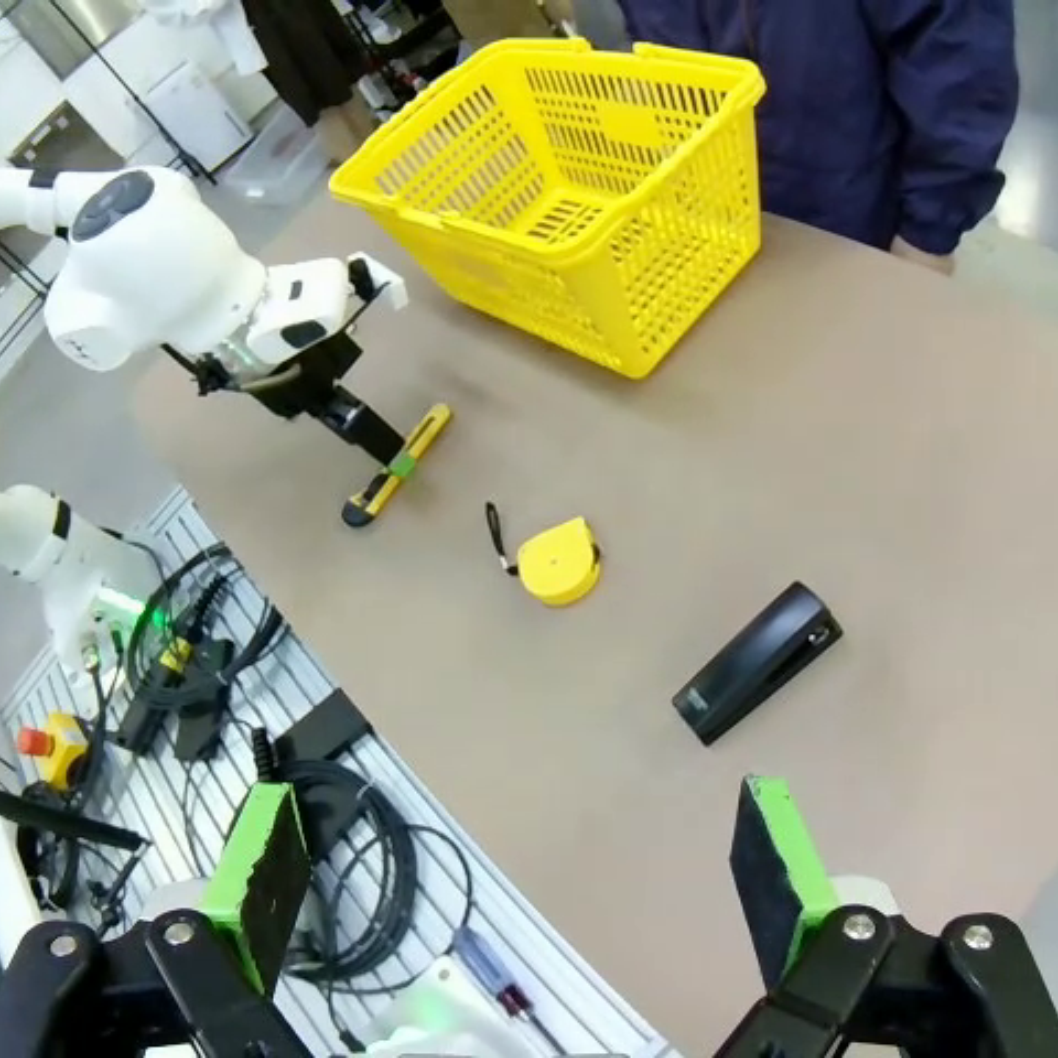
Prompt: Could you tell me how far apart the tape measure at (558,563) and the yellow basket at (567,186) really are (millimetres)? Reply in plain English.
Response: A straight line from the tape measure at (558,563) to the yellow basket at (567,186) would be 479 millimetres long.

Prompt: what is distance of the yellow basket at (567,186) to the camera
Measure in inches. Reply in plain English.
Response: The yellow basket at (567,186) appears at a camera distance of 32.7 inches.

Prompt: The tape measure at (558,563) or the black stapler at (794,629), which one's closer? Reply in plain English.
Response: Of the black stapler at (794,629) and the tape measure at (558,563), the camera is closer to the black stapler.

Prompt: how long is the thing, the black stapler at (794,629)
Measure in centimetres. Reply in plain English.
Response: A ruler laid along the black stapler at (794,629) would read about 11.2 centimetres.

